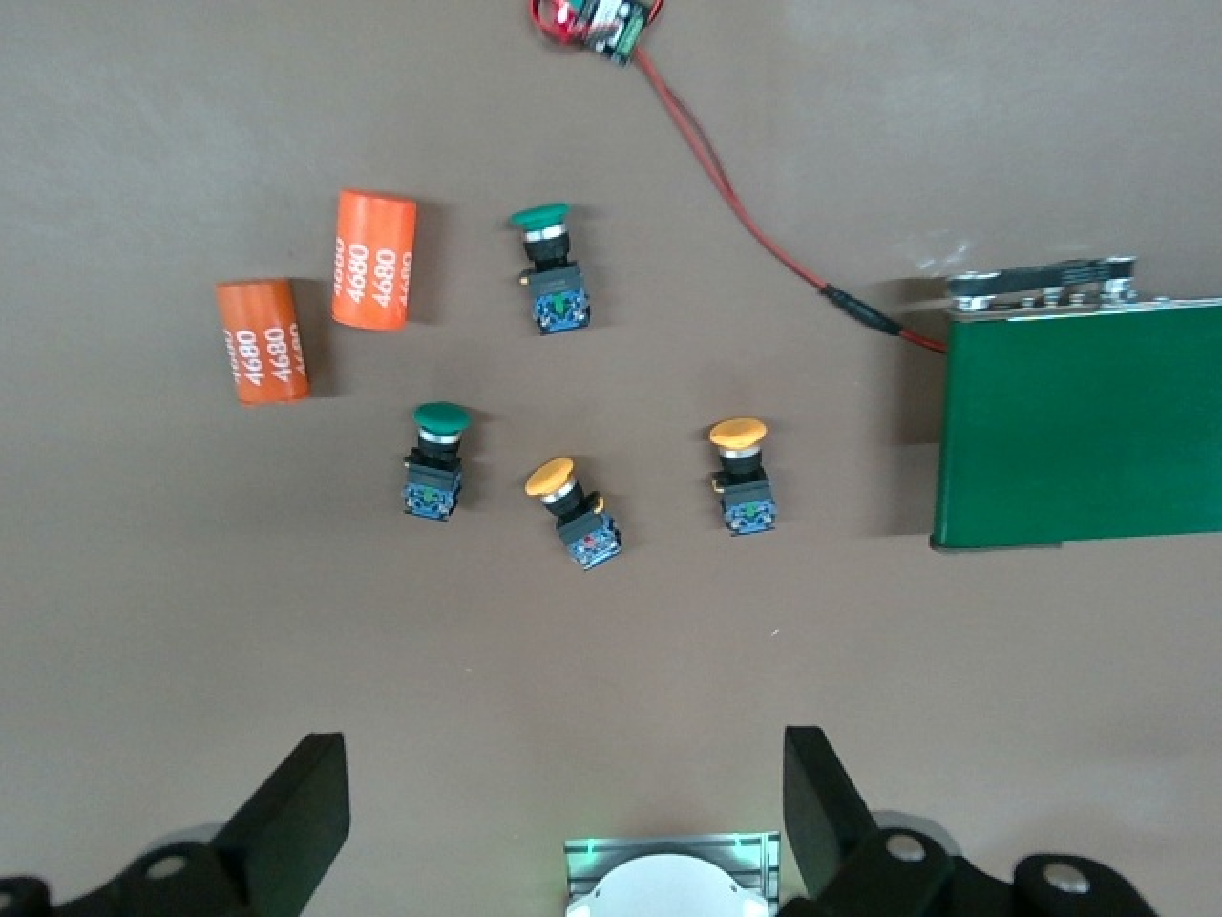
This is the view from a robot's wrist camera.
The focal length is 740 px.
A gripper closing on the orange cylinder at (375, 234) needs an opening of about 0.046 m.
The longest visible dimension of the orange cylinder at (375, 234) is 0.082 m.
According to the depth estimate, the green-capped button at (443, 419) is 0.507 m from the camera.
